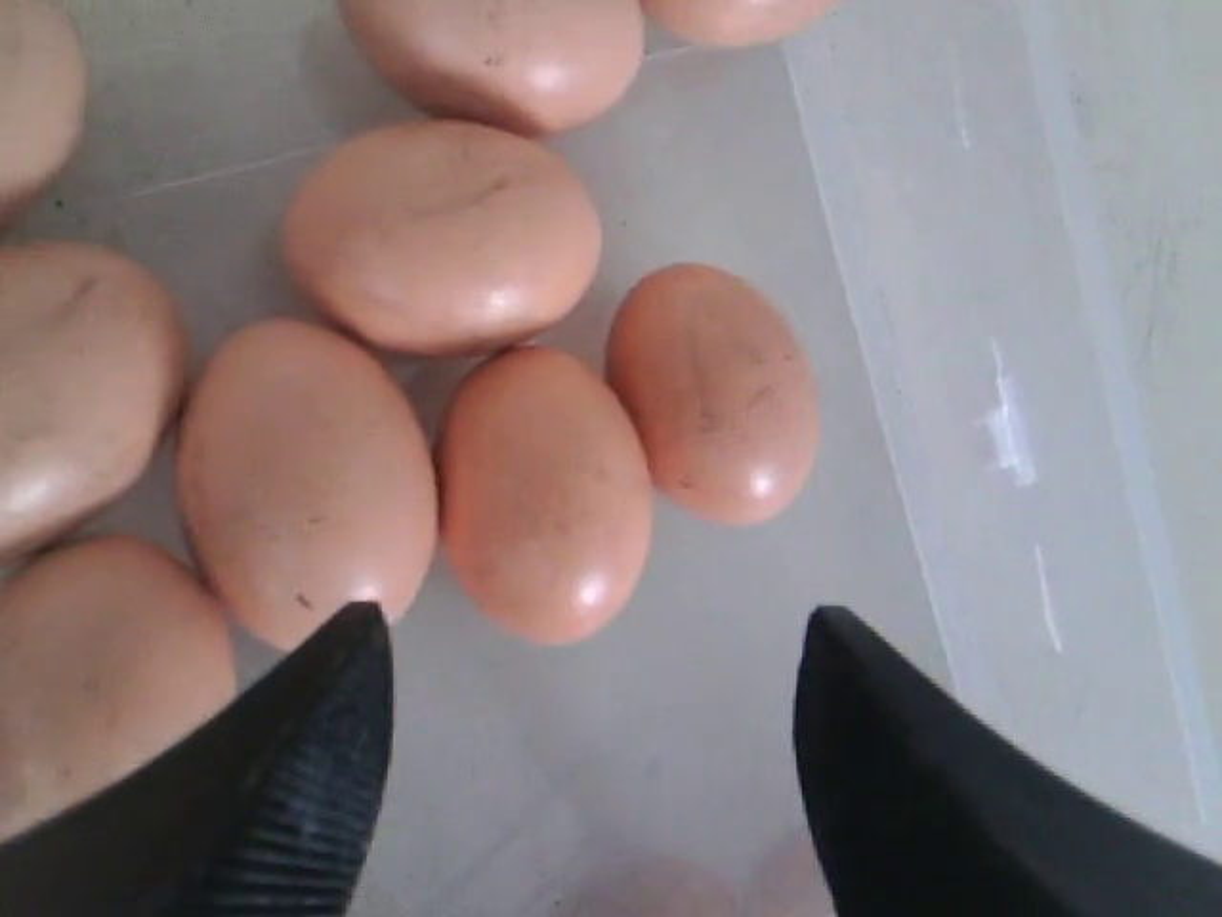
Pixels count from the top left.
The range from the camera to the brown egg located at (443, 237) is 0.167 meters.
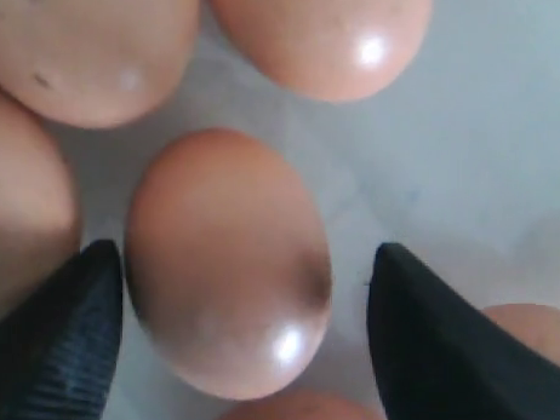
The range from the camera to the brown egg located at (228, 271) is 0.104 meters.
